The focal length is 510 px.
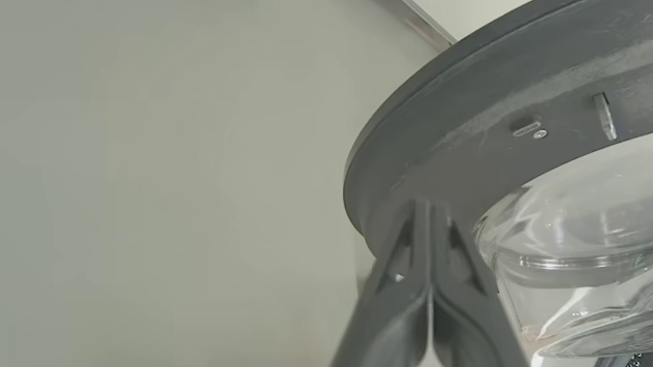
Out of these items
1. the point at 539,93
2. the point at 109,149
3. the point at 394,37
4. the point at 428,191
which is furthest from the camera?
the point at 394,37

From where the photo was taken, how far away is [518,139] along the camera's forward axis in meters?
0.244

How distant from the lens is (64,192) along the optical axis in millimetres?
495

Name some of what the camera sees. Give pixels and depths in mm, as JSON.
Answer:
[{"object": "washing machine door", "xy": [602, 38], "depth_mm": 196}]

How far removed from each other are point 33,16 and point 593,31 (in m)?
0.505

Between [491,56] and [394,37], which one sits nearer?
[491,56]

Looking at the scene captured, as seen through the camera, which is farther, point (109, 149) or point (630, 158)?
point (109, 149)

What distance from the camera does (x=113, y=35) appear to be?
0.577 m

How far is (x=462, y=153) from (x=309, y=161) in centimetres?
53.1

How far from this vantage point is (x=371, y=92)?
97.7 cm

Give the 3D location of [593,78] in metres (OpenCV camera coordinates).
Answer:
(0.116, -0.045, 0.202)

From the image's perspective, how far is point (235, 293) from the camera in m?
0.609

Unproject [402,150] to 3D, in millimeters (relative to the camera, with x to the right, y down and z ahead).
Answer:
(42, -17, 279)

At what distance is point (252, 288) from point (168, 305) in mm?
108

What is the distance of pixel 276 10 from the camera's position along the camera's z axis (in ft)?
2.666

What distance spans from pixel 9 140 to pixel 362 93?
1.944ft

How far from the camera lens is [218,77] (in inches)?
26.71

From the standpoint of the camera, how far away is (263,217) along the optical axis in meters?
0.676
